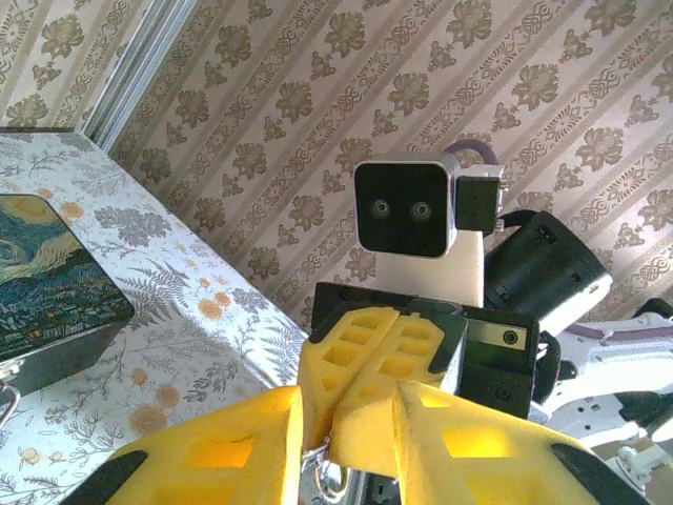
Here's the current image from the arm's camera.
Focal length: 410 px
Operator: distance camera the spot at (304, 49)
Robot: From the lens, the spot at (304, 49) is about 68.1 cm away.
Operator: Camera-to-spot at (67, 156) range?
Robot: In camera coordinates, the spot at (67, 156) has a depth of 66.0 cm.
Operator: How far apart are the spot at (67, 156) and the spot at (444, 343) in real space, point to point?
Robot: Taking depth into account, the spot at (67, 156) and the spot at (444, 343) are 73.0 cm apart.
Operator: What's the spatial distance between the spot at (26, 438) and the spot at (304, 49)?
Robot: The real-world distance between the spot at (26, 438) and the spot at (304, 49) is approximately 63.5 cm.
